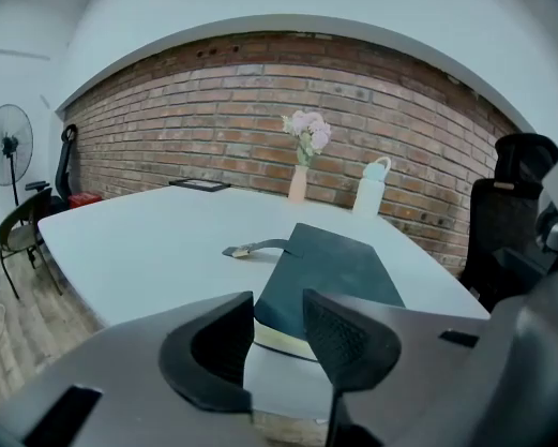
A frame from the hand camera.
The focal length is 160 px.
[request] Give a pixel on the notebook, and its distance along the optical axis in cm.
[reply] column 330, row 274, 15.5cm
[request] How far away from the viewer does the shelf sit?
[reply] Shelf not visible
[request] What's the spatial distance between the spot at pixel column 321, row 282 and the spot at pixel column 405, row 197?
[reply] 64.5cm
